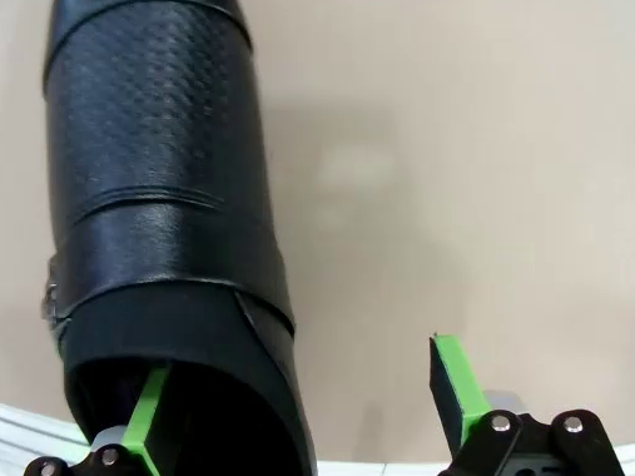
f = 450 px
The distance between the lens and point (39, 43) is 165 millimeters.
Between point (624, 60) and point (247, 64), the nearer to the camera turns out to be point (247, 64).
The distance from the camera to point (13, 278) is 185 millimeters.
The range from the camera to point (262, 264) is 126 millimeters.
The estimated distance from point (547, 243) to point (262, 264) is 155 millimeters.
